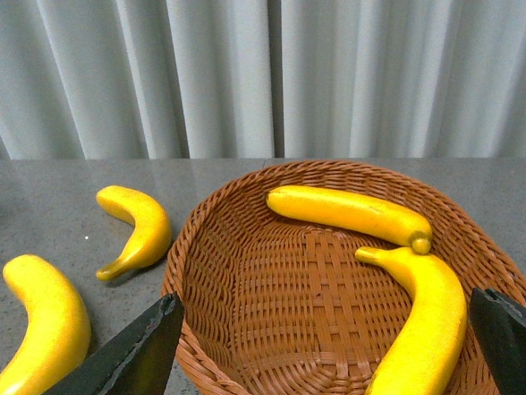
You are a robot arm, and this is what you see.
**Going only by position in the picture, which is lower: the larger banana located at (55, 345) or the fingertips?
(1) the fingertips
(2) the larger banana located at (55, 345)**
2

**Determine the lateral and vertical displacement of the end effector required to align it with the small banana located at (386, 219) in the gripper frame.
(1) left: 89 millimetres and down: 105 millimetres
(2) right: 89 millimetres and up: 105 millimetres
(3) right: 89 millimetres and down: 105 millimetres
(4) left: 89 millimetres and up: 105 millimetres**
3

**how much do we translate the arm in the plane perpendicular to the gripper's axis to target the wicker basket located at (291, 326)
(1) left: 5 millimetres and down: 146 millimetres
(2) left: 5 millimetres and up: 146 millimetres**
1

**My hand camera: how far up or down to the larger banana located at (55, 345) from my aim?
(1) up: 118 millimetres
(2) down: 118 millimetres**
2

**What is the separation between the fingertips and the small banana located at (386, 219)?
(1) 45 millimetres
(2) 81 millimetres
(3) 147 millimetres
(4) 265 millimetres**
4

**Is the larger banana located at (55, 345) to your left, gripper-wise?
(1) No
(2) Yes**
2

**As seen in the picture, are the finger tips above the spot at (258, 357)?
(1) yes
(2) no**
1

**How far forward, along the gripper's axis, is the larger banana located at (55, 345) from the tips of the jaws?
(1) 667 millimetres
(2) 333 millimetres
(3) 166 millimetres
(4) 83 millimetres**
4

